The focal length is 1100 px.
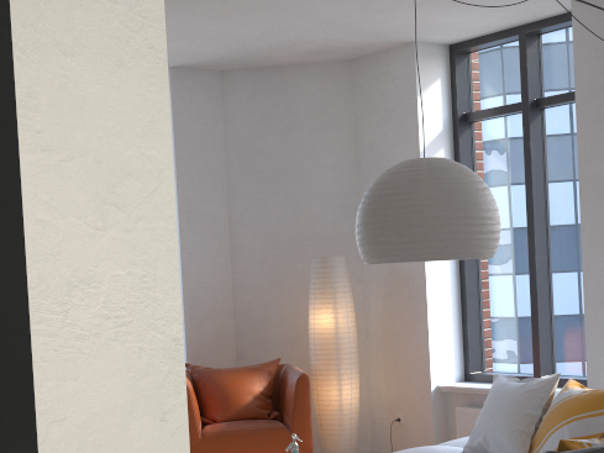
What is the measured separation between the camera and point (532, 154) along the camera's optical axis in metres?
7.44

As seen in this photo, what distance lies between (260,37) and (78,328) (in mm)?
6533

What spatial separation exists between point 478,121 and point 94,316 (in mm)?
7206

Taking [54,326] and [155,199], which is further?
[155,199]

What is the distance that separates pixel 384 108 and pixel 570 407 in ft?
10.7

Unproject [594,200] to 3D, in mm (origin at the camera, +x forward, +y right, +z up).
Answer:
(6636, 1727, 146)

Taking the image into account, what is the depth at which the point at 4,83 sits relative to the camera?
916mm

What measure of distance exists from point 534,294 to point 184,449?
6.64 metres

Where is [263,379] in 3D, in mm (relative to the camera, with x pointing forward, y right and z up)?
(7438, -261, -1048)

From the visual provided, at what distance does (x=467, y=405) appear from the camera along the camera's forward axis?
761 centimetres

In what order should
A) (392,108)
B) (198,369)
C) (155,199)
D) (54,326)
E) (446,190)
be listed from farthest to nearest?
(392,108), (198,369), (446,190), (155,199), (54,326)

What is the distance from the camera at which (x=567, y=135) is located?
7355 millimetres

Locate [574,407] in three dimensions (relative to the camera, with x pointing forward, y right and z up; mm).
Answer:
(5309, 1314, -877)

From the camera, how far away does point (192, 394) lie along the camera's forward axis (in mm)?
6979

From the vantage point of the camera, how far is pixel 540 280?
742 cm

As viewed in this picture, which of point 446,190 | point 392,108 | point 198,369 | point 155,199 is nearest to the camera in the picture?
point 155,199

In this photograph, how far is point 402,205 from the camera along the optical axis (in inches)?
173

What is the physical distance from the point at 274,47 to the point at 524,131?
1780 millimetres

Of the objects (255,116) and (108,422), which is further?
(255,116)

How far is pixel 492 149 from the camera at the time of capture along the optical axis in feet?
25.7

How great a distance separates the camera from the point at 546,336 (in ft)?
24.4

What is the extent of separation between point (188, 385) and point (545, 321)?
2.43 meters

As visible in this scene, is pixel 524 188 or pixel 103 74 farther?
pixel 524 188
